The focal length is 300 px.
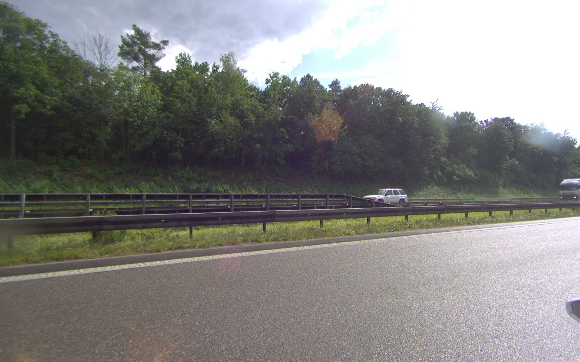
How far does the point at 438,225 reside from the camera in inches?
423

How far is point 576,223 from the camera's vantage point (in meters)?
12.1

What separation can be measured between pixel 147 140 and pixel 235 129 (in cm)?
1010

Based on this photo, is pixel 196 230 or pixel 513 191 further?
pixel 513 191

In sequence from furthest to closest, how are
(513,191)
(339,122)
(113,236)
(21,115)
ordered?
1. (513,191)
2. (339,122)
3. (21,115)
4. (113,236)

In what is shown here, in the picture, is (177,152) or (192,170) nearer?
(177,152)

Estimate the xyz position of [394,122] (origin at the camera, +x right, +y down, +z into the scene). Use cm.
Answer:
(1686, -962, 4891)

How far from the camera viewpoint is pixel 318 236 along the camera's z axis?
8368 millimetres

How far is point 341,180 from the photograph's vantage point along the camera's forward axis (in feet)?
144

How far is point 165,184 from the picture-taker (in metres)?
30.2

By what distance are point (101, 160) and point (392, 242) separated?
3350 cm

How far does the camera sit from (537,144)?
262ft

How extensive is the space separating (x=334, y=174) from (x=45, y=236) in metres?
40.2

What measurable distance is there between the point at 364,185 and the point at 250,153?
58.4 feet

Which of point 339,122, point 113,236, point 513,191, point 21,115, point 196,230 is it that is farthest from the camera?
point 513,191

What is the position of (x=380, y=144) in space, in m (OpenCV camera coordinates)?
(14.82, -6.27, 50.12)

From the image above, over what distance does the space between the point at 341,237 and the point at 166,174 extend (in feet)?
90.5

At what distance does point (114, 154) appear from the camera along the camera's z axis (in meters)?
33.7

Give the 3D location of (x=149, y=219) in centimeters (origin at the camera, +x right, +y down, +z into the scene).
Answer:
(-317, 78, 661)

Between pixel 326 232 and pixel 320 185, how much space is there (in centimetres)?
3187

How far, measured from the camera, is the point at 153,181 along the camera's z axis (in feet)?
101

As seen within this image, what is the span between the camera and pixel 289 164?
44088 mm

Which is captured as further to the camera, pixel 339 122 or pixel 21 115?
pixel 339 122
